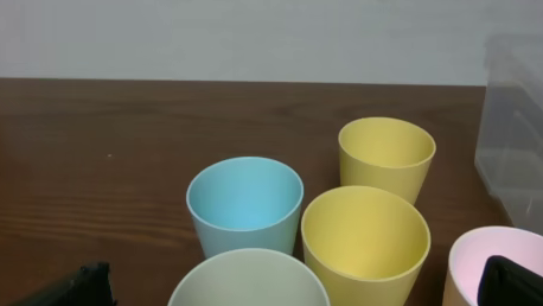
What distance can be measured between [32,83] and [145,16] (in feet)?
0.715

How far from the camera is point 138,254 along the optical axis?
324mm

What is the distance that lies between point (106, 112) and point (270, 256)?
0.409 meters

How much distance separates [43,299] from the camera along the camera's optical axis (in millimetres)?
74

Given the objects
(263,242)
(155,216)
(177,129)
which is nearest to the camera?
(263,242)

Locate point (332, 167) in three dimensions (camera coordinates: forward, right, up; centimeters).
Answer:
(41.8, 6.7, -1.6)

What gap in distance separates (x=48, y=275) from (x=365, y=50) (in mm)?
477

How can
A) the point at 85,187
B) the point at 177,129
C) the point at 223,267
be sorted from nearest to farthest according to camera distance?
the point at 223,267 < the point at 85,187 < the point at 177,129

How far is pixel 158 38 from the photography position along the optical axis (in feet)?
1.910

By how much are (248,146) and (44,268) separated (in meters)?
0.231

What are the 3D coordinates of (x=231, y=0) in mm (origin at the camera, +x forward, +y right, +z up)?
(542, -56, 216)

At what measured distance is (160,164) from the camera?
429 mm

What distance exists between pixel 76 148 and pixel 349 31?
1.292ft

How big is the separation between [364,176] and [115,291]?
0.206m

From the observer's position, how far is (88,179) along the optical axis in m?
0.409

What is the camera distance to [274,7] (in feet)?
1.782

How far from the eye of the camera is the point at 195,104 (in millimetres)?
544

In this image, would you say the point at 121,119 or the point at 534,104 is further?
the point at 121,119

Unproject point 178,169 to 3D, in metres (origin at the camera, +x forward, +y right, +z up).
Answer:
(0.422, -0.100, -0.017)

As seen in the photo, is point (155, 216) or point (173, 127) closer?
point (155, 216)

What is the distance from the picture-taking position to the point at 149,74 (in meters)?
0.616

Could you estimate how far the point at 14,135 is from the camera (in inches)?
19.12
